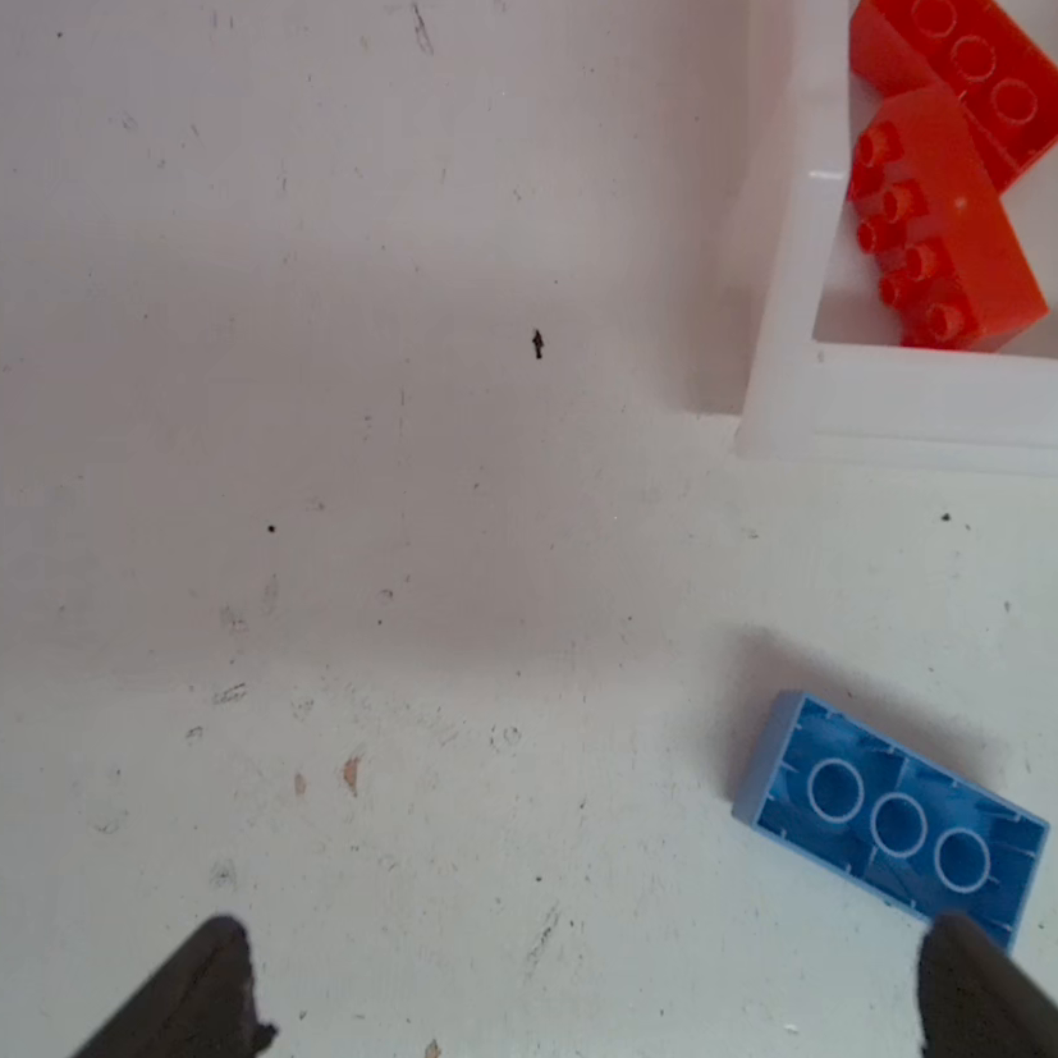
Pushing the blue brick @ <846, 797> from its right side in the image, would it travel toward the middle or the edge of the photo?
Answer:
the middle
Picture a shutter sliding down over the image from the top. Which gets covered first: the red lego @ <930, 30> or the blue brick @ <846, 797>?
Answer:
the red lego
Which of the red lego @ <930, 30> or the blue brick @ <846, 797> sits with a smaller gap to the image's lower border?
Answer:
the blue brick
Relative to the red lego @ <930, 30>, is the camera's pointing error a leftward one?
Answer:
yes
